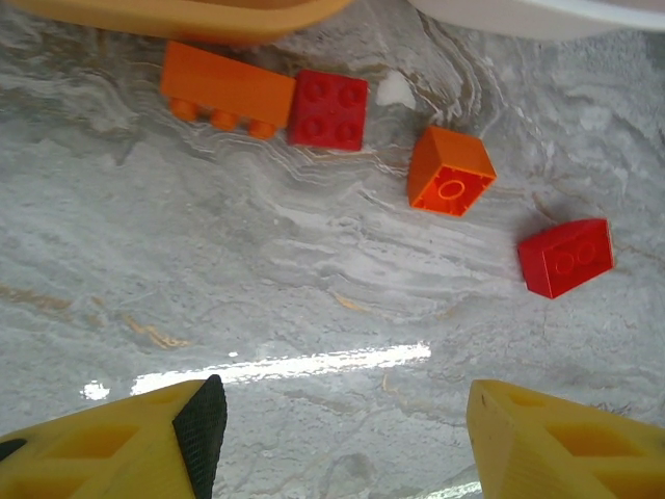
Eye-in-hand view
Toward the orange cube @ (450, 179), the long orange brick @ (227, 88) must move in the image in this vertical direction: down.
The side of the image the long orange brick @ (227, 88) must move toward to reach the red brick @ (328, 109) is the right.
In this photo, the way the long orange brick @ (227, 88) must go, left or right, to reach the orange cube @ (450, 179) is right.
